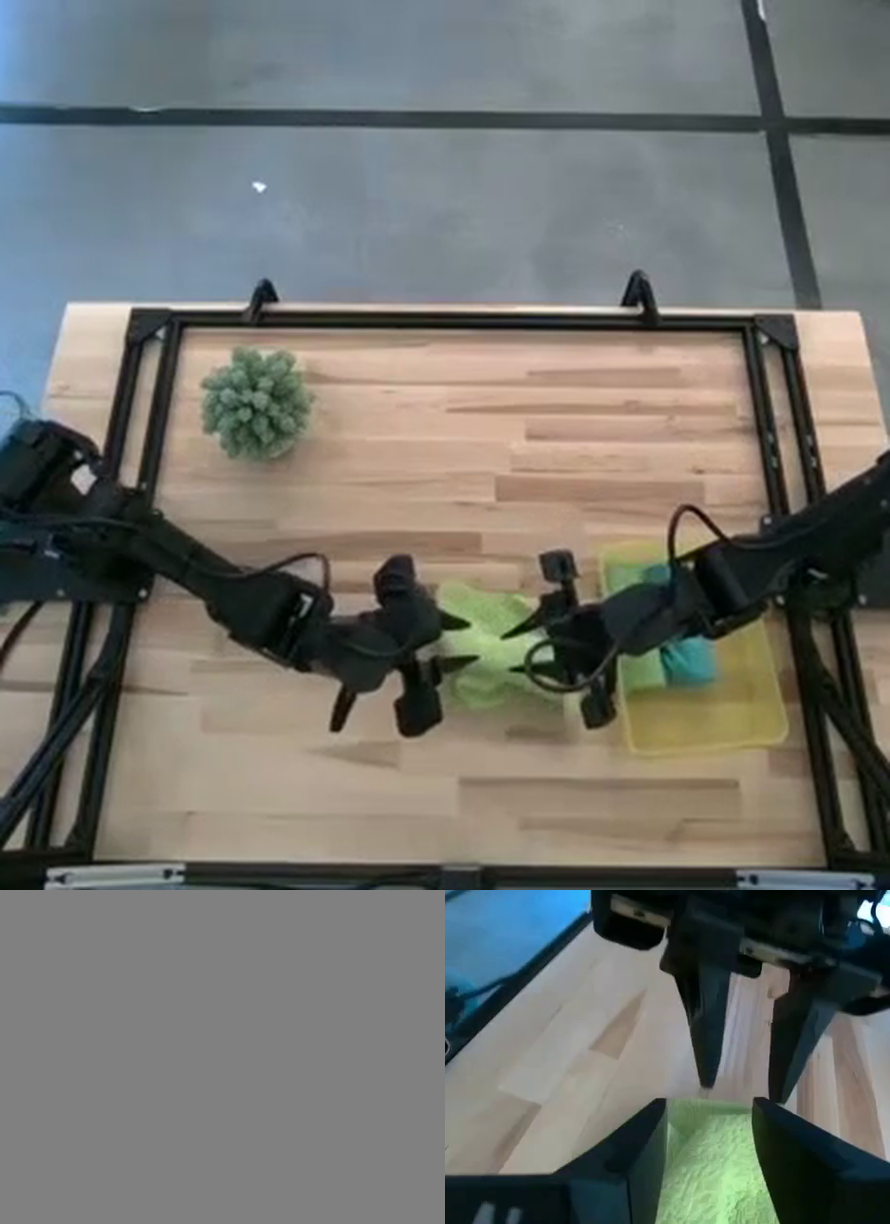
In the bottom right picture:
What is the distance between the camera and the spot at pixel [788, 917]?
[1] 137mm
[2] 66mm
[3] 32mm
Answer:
1
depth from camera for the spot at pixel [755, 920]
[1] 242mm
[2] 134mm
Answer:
2
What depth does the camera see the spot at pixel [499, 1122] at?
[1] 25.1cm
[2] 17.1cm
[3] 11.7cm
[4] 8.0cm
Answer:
1
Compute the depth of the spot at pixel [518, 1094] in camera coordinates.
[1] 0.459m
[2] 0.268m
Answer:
2
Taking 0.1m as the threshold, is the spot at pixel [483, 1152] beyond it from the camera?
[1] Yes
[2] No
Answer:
1
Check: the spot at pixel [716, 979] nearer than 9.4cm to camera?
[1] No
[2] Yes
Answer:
1
